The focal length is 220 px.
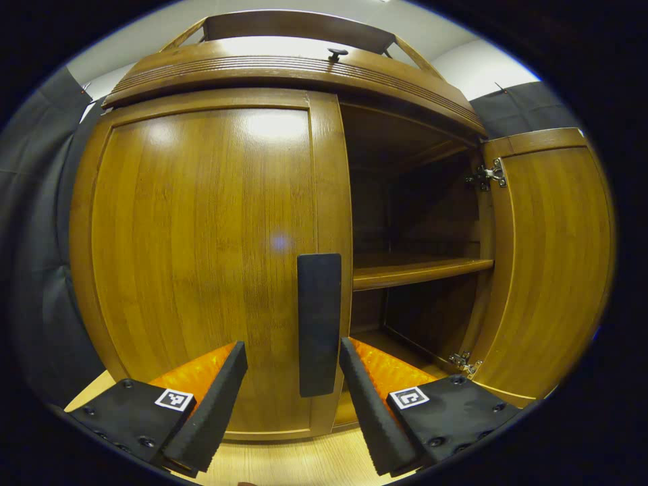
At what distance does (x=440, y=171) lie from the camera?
1.297ft

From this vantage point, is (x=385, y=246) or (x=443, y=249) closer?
(x=443, y=249)

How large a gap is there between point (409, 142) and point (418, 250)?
28.4cm

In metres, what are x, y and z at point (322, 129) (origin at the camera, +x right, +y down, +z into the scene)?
(0.003, -0.124, 0.182)

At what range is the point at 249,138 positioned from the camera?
16.1 cm

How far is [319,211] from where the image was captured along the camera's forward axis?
182 mm

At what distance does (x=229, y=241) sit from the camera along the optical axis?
0.158 metres

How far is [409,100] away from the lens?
0.211m

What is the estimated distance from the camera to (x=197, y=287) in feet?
0.486

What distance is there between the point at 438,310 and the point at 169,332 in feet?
1.521

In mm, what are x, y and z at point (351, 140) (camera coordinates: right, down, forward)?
(52, -194, 322)

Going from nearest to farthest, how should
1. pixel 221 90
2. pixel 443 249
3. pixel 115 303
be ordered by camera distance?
pixel 115 303 → pixel 221 90 → pixel 443 249

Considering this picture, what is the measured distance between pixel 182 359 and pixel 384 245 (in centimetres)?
57.1

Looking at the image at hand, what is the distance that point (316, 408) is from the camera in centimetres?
18.2

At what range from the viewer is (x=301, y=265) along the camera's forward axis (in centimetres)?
14.0

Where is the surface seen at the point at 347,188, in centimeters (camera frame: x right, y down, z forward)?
(2.2, -5.6, 19.1)

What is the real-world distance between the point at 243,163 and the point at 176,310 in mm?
154

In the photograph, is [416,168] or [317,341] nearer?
[317,341]

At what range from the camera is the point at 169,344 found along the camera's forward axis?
0.136 meters

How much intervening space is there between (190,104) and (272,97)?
3.27 inches

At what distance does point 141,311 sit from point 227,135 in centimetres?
19.5

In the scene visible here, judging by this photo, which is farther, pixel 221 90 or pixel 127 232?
pixel 221 90

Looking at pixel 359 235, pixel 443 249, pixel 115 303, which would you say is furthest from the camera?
pixel 359 235
